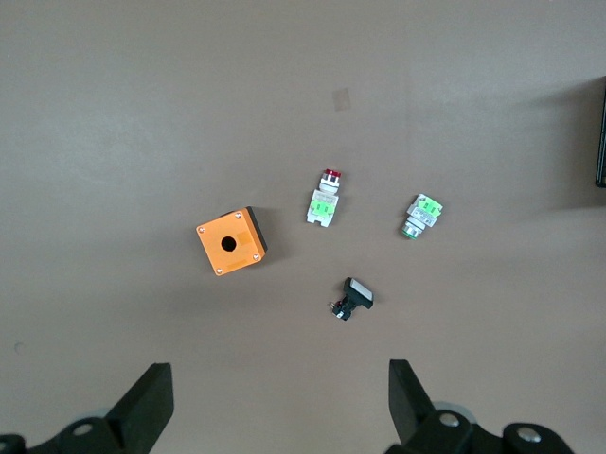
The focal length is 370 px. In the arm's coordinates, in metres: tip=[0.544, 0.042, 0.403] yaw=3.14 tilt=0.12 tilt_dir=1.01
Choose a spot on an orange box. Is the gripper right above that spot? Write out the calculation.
Orange box: pixel (232, 240)
Going straight down, the gripper lands at: (316, 220)
Offset right in the picture: about -0.117 m
Offset up in the picture: about -0.017 m
Picture right, in the arm's axes = (cos(yaw), sin(yaw)) = (cos(3.14), sin(3.14)) = (-1.000, 0.002)
Picture up, in the arm's axes = (-sin(yaw), cos(yaw)) = (-0.002, -1.000)
Move = offset right * picture right + offset up * picture up = -0.117 * (-1.000, 0.002) + (-0.017) * (-0.002, -1.000) = (0.117, 0.017) m
Target = tip + move = (0.544, 0.042) + (0.117, 0.017) = (0.661, 0.059) m
Length of the move = sqrt(0.117^2 + 0.017^2) = 0.118 m
Lined up (within 0.02 m)? 0.118 >= 0.02, so no
